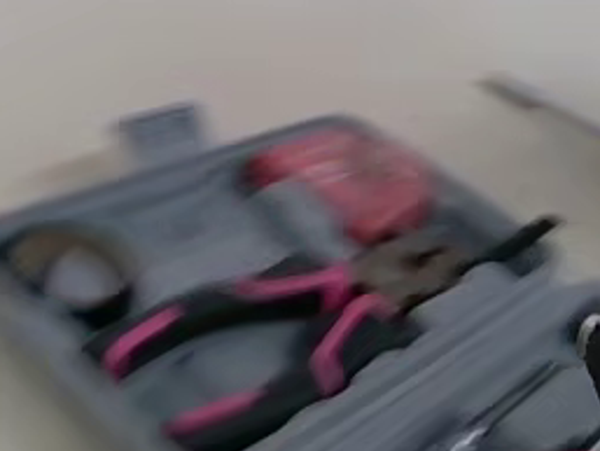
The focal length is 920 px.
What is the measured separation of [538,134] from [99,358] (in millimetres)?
298

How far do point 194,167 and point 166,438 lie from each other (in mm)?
134

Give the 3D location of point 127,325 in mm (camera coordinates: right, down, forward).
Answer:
(-49, 29, 256)

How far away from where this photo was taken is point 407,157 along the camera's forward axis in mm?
379

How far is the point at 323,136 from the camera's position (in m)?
0.374

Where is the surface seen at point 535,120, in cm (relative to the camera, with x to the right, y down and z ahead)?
(11.9, -5.3, 48.5)

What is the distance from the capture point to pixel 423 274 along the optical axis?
31.7 cm

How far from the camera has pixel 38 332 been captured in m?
0.243

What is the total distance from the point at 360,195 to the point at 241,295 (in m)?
0.087

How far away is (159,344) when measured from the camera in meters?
0.253

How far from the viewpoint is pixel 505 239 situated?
34.8 cm

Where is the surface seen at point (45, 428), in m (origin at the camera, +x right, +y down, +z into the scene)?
(-0.066, 0.053, 0.233)

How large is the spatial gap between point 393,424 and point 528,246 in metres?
0.116

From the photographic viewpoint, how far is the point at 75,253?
27.8 cm

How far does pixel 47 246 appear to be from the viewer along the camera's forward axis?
10.92 inches

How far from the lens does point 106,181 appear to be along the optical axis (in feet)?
1.027
